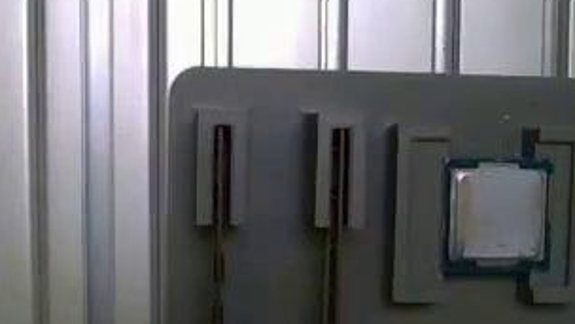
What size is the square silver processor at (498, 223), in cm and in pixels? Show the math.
Actual span ≈ 3.3 cm
Edge pixels: (498, 163), (498, 266)
Span in pixels = 266 − 163 = 103 px
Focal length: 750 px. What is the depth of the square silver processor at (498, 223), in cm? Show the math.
Depth = focal length × actual span ÷ span in pixels = 750 × 3.3 ÷ 103 = 24.0 cm
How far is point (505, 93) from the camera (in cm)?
24.9
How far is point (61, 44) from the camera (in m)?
0.246
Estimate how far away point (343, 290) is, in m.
0.248
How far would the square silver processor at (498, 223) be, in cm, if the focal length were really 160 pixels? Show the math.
Depth = focal length × actual span ÷ span in pixels = 160 × 3.3 ÷ 103 = 5.1 cm
